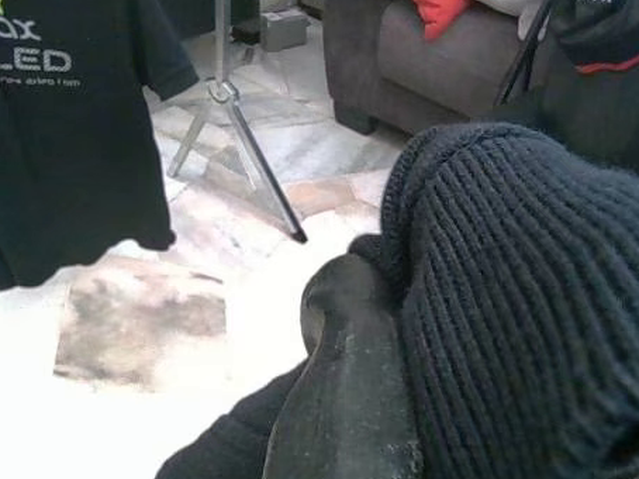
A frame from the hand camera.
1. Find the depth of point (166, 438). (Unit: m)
Seen from the camera, point (166, 438) lies at a depth of 0.909 m.
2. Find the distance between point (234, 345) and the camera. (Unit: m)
The distance from the camera to point (234, 345) is 1.048 m.
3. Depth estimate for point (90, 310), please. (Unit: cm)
From where the picture was taken, point (90, 310) is about 109.2 cm away.
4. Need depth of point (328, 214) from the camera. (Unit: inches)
In this image, the depth of point (328, 214) is roughly 53.1 in.
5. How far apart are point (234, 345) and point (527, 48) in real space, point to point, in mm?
The real-world distance between point (234, 345) and point (527, 48) is approximately 819 mm.
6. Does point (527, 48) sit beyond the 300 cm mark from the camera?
no
